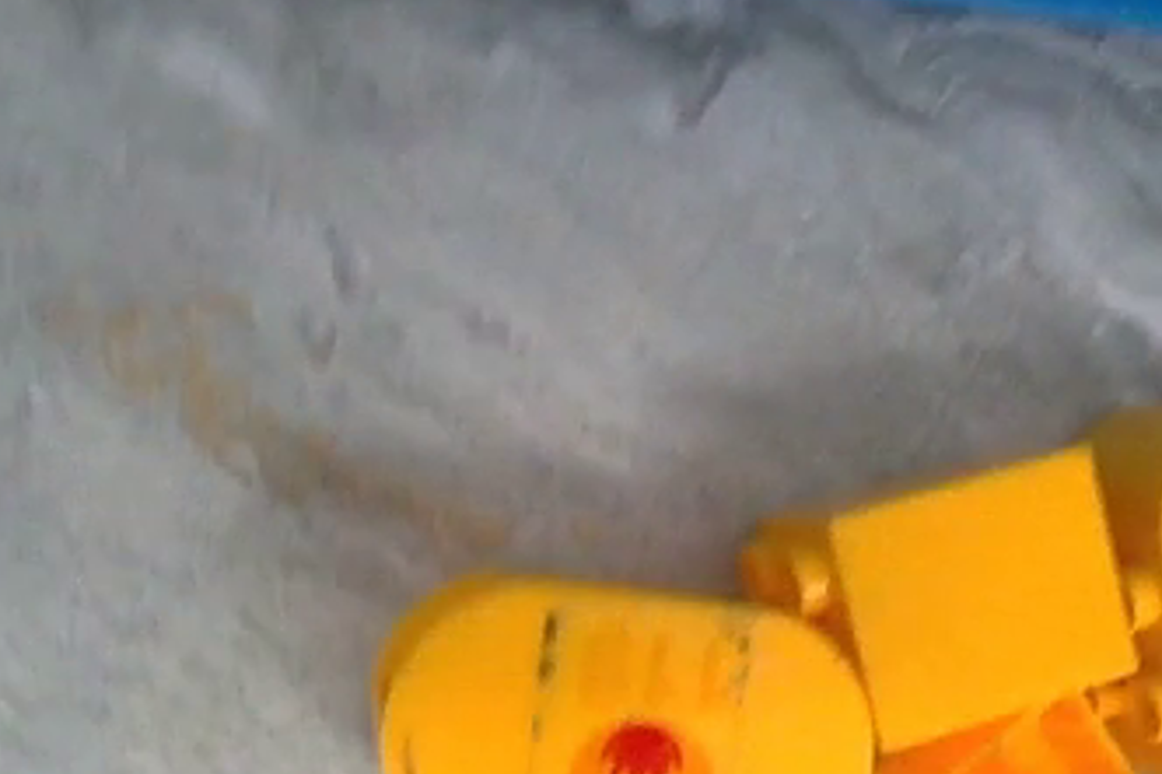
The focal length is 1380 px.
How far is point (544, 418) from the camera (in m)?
0.200
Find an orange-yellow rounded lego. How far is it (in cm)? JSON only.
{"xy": [656, 754], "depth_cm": 17.2}
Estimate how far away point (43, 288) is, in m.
0.186
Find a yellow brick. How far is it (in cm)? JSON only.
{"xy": [974, 600], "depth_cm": 18.0}
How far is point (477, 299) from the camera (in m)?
0.198
